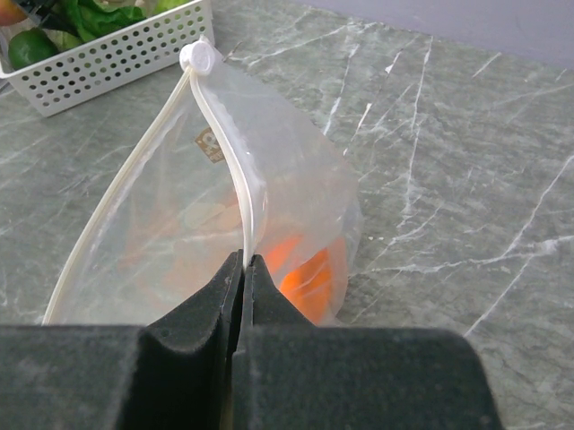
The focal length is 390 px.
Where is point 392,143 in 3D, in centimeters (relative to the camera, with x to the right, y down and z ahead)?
(12.6, -8.6, 47.7)

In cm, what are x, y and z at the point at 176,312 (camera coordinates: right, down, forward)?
(-2.5, 2.2, 8.7)

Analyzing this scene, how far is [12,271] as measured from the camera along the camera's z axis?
40.9cm

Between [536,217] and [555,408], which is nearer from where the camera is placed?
[555,408]

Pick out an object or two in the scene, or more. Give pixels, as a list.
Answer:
- clear zip-top bag (170, 225)
- slider (197, 55)

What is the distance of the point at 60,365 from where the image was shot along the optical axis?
0.099 feet

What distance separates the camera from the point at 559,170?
0.45 meters

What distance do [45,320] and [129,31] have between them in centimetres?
36.2

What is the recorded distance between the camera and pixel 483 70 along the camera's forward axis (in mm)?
532

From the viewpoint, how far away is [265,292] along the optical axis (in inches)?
4.04

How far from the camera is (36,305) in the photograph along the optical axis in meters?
0.39

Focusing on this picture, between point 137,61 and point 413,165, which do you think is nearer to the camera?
point 413,165

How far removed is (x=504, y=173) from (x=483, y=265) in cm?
12.1

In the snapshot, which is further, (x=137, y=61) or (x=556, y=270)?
(x=137, y=61)

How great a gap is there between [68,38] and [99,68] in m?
0.05

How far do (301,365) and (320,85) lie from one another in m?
0.53

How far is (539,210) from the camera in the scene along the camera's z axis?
42.8cm

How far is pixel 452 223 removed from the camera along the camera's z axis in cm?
42.3
